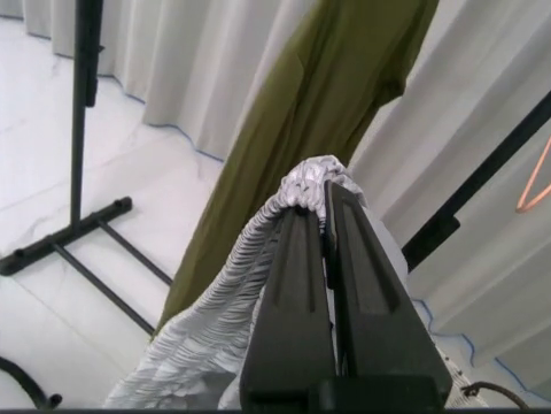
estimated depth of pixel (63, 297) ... 1.0m
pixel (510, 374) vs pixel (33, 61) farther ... Pixel (33, 61)
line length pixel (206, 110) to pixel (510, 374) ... 1.5m
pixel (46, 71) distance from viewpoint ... 1.5m
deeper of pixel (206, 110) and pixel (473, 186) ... Pixel (206, 110)
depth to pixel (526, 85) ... 0.9m
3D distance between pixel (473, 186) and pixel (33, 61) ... 1.7m
